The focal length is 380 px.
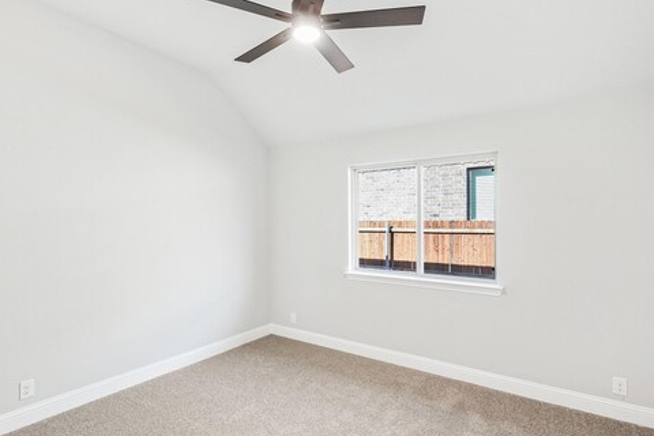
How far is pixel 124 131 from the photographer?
10.3ft

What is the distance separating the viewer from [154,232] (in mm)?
3361

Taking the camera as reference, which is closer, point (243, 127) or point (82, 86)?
point (82, 86)

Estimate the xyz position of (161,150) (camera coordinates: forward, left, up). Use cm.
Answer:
(343, 152, 61)

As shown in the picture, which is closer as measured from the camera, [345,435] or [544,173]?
[345,435]

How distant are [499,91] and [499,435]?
2489 mm

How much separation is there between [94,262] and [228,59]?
6.83 ft

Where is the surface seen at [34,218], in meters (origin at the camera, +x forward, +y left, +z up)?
(2.59, 2.05, -0.01)

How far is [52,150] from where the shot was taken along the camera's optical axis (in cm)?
270

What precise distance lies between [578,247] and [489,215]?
72cm

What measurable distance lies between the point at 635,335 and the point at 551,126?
1.61 m

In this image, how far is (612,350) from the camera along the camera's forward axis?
2.72m

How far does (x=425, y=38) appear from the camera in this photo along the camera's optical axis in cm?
279

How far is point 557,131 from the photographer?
2942mm

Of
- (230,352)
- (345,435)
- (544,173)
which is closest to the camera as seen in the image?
(345,435)

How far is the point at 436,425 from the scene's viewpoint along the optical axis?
258 cm

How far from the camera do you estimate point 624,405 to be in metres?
2.66

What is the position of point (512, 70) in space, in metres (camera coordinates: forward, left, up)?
(2.83, -1.36, 1.08)

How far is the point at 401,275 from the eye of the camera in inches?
150

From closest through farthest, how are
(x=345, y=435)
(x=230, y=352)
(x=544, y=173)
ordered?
(x=345, y=435), (x=544, y=173), (x=230, y=352)

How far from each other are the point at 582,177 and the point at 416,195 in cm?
138

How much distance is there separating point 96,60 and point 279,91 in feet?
5.11
